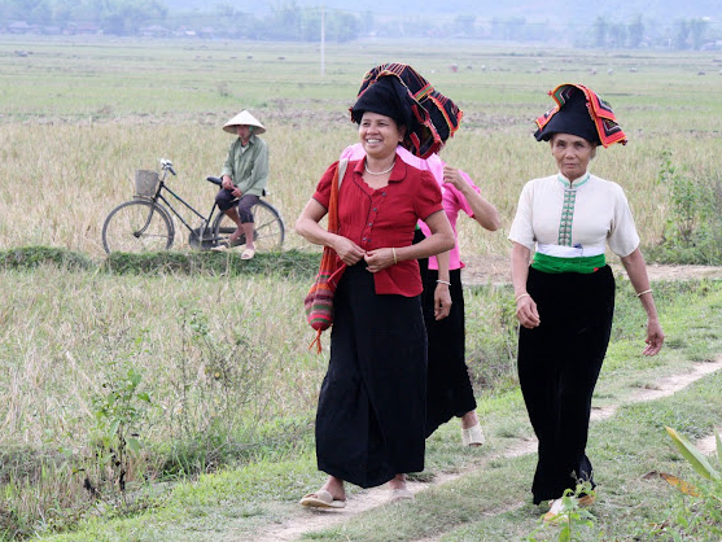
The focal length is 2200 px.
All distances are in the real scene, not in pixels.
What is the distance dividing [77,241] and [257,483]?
13932mm

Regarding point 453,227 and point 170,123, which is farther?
point 170,123

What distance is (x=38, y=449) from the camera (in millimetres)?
11529

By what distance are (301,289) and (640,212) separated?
9686 millimetres

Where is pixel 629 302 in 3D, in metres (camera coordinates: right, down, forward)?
(2.46, 0.29, 20.23)

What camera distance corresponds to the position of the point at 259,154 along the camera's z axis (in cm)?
2097

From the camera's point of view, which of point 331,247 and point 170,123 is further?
point 170,123

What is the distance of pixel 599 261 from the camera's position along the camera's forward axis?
8.99 metres

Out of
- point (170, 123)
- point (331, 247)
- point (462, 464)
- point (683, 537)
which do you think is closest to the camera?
point (683, 537)

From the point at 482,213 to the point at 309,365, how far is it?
543 centimetres

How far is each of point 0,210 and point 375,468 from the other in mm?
16806

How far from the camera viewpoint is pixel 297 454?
11.5 meters

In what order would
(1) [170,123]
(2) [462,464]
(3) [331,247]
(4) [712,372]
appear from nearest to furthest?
(3) [331,247] < (2) [462,464] < (4) [712,372] < (1) [170,123]

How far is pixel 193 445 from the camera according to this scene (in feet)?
38.3

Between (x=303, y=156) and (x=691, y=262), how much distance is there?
50.2 ft

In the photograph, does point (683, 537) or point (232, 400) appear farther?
point (232, 400)

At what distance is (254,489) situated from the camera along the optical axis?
9814mm

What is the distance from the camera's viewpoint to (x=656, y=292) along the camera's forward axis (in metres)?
21.3

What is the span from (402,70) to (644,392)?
470cm

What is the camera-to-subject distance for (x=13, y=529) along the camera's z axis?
33.2 ft

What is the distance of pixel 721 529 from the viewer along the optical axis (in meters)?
7.34

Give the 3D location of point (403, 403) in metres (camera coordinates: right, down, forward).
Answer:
(0.18, 0.56, 9.34)

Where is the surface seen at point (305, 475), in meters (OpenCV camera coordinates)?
(-0.26, 0.95, 10.27)
